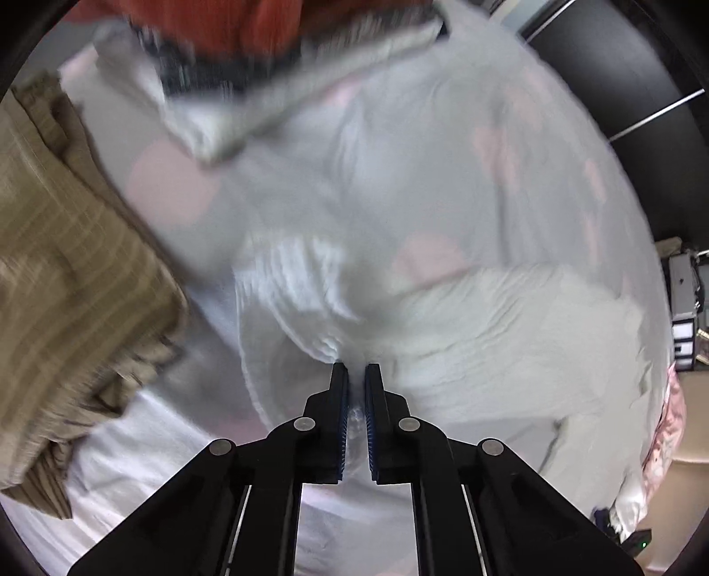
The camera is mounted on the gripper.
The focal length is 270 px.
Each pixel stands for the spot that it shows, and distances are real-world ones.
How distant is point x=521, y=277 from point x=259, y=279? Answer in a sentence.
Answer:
The estimated distance from point x=521, y=277 to point x=259, y=279 is 19.7 cm.
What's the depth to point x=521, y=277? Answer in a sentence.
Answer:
Along the camera's viewing axis, point x=521, y=277 is 19.5 cm out.
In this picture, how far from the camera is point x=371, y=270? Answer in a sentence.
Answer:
From the lens, point x=371, y=270 is about 16.2 cm away.
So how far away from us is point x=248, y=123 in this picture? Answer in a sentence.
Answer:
The distance between the lens and point x=248, y=123 is 13.5 cm.
